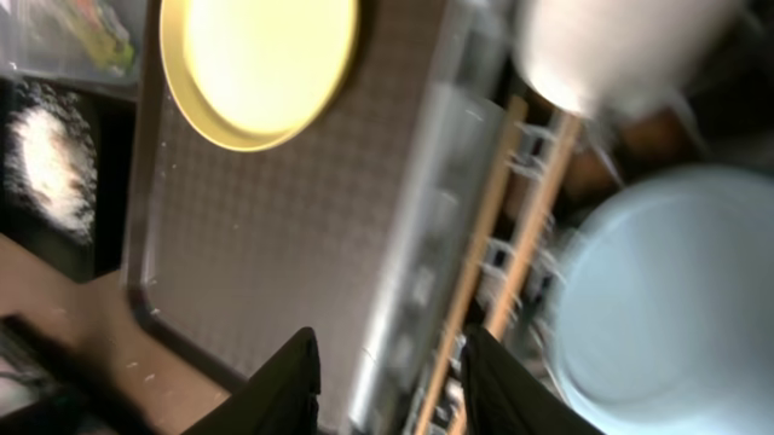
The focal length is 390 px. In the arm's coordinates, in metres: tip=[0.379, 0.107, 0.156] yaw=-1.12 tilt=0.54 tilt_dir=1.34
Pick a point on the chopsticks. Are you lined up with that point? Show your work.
Chopsticks: pixel (473, 261)
Spot straight below the gripper: (491, 253)
Gap right in the picture ≈ -0.009 m
Gap up in the picture ≈ -0.005 m
Picture right, in the arm's axes = (cos(yaw), sin(yaw)) = (cos(-1.12), sin(-1.12)) = (0.436, -0.900)
Picture up, in the arm's axes = (-sin(yaw), cos(yaw)) = (0.900, 0.436)
Move = gap right × picture right + gap up × picture up = -0.009 × (0.436, -0.900) + (-0.005) × (0.900, 0.436) = (-0.008, 0.006) m
Goal = tip + move = (0.379, 0.107) + (-0.008, 0.006) = (0.371, 0.113) m
Length of the move = √((-0.008)² + 0.006²) = 0.010 m
Lined up (within 0.02 m)? 0.010 < 0.02, so yes
